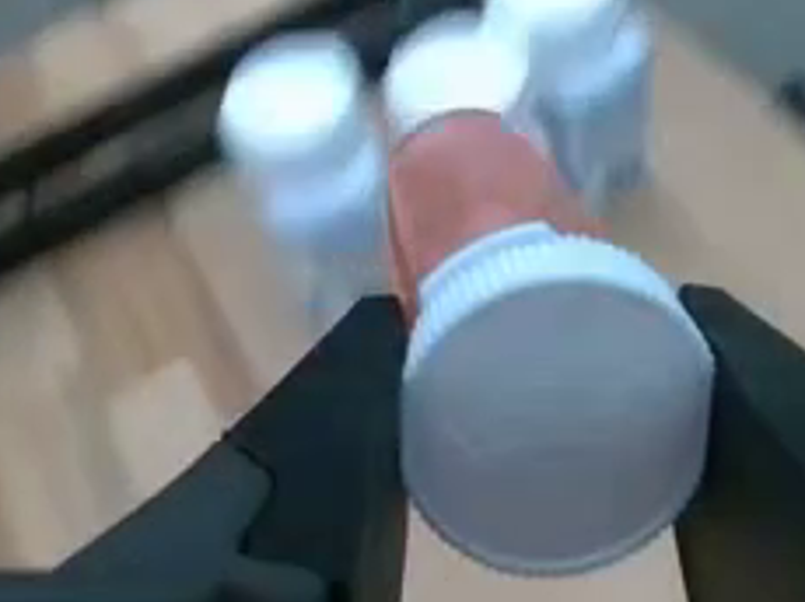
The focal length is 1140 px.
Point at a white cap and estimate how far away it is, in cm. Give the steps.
Position in the image: (565, 362)
Edge pixels: (558, 236), (558, 572)
Apparent span = 572 - 236 = 336 px
True span: about 2.7 cm
Distance from the camera = focal length * true span / apparent span = 1140 * 2.7 / 336 = 9.2 cm
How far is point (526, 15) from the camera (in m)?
0.319
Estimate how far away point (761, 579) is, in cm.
7.4
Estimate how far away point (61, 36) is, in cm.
73.9
